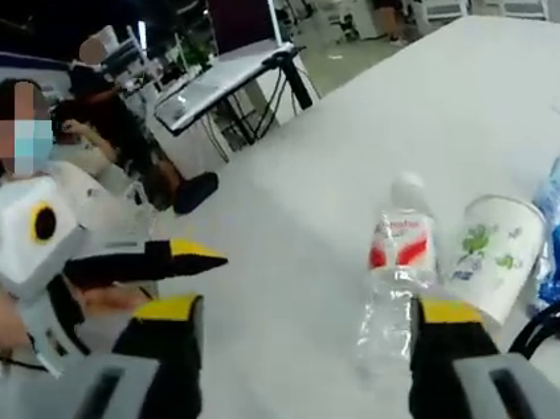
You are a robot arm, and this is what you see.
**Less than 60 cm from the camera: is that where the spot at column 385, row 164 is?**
yes

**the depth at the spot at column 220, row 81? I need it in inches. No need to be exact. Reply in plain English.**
Relative to the camera, the spot at column 220, row 81 sits at a depth of 18 in.

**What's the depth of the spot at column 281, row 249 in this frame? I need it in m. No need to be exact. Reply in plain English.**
The depth of the spot at column 281, row 249 is 0.31 m.

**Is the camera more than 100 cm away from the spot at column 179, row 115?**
no

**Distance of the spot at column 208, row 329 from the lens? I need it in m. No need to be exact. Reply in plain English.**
Measured from the camera, the spot at column 208, row 329 is 0.27 m away.

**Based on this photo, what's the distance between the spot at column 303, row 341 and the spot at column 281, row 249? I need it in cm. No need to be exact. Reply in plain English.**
The direct distance between the spot at column 303, row 341 and the spot at column 281, row 249 works out to 12 cm.

